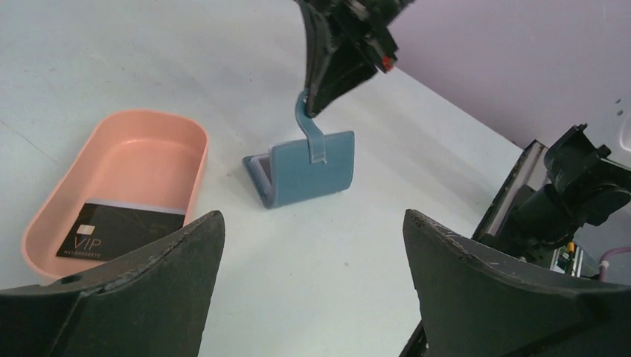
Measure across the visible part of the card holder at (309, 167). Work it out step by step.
Physical span ≈ 10.2 cm
Opposite edges: (266, 207), (330, 134)
Apparent span = √((330 - 266)² + (207 - 134)²) = 97 px
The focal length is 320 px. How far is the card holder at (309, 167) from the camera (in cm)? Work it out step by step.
Distance = focal length × physical span / apparent span = 320 × 10.2 / 97 = 33.6 cm
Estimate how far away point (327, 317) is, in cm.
28.1
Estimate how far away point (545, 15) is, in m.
0.579
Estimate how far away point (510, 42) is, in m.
0.630
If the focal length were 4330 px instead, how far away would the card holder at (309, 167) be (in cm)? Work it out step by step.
Distance = focal length × physical span / apparent span = 4330 × 10.2 / 97 = 455.3 cm
